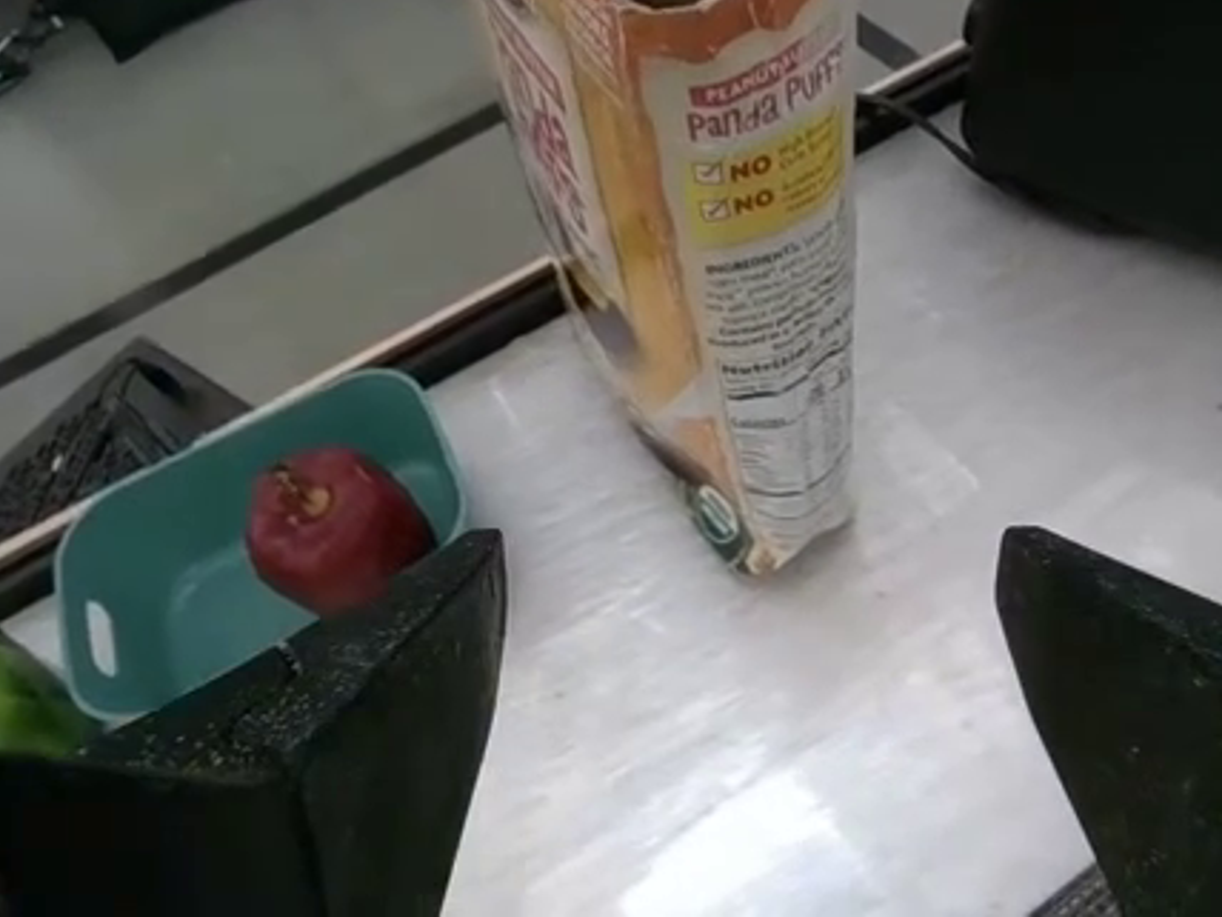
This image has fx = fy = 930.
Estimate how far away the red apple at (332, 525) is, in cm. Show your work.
Actual size ~ 5.5 cm
Endpoints: (269, 581), (389, 475)
Size in the image = sqrt((389 - 269)**2 + (581 - 475)**2) = 160 px
Distance from the camera = focal length * actual size / size in the image = 930 * 5.5 / 160 = 32.0 cm
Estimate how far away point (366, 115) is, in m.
1.936
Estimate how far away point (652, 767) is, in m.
0.349
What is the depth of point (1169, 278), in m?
0.438
